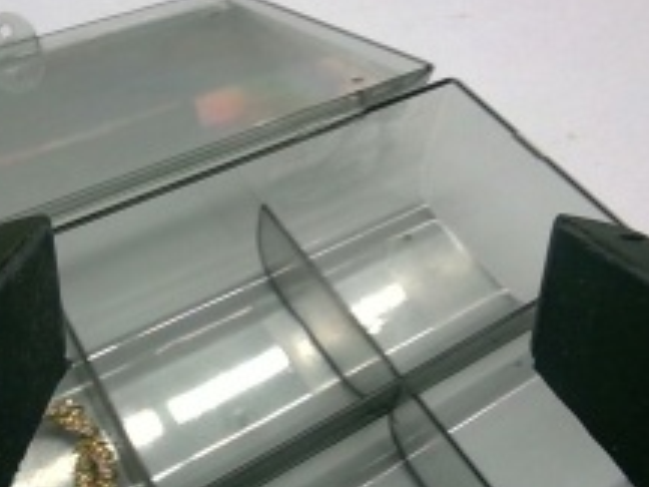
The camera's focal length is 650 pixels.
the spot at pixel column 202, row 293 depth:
18.1cm.
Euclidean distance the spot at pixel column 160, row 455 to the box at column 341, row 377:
5.0cm.
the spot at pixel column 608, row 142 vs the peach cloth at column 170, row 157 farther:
No peach cloth visible.
